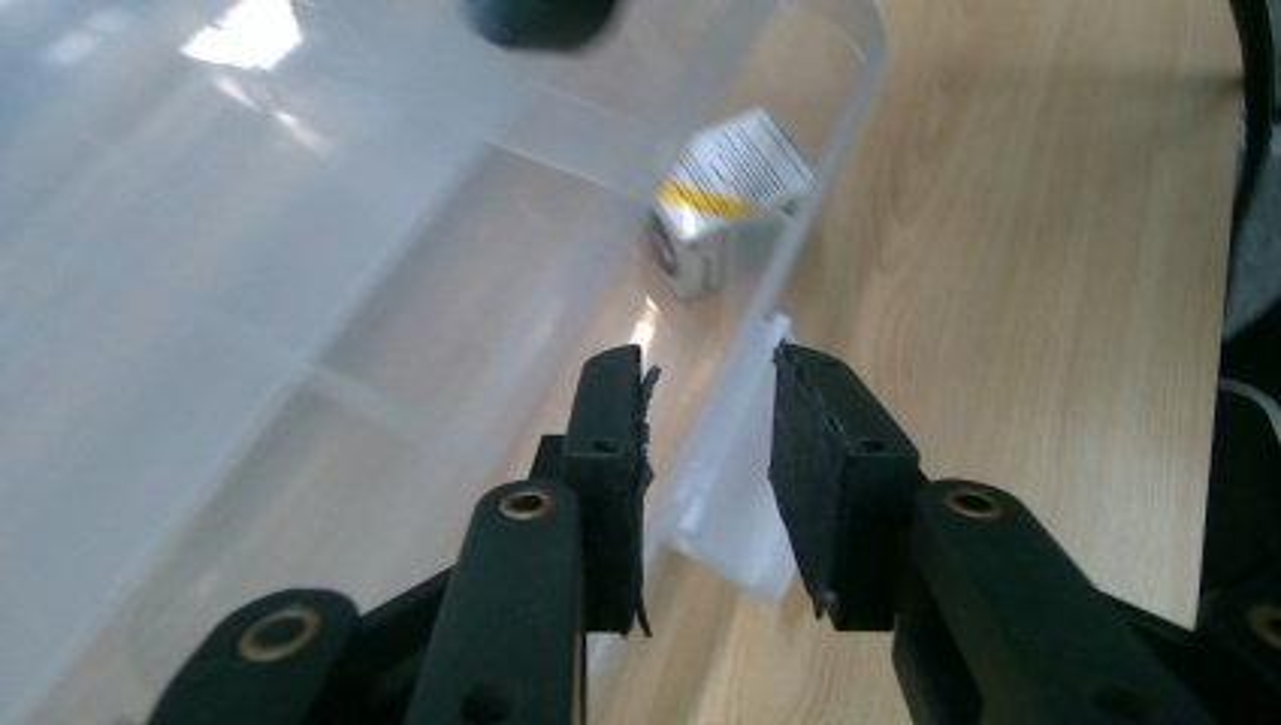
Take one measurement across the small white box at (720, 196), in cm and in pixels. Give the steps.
Real size ≈ 6.8 cm
Opposite edges: (659, 258), (783, 134)
Apparent size = √((783 - 659)² + (258 - 134)²) = 175 px
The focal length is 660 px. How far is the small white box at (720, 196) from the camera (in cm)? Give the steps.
Distance from the camera = focal length · real size / apparent size = 660 · 6.8 / 175 = 25.6 cm
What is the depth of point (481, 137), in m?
0.34
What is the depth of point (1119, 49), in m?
0.33
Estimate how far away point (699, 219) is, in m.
0.25
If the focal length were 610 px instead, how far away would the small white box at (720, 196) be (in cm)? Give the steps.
Distance from the camera = focal length · real size / apparent size = 610 · 6.8 / 175 = 23.7 cm
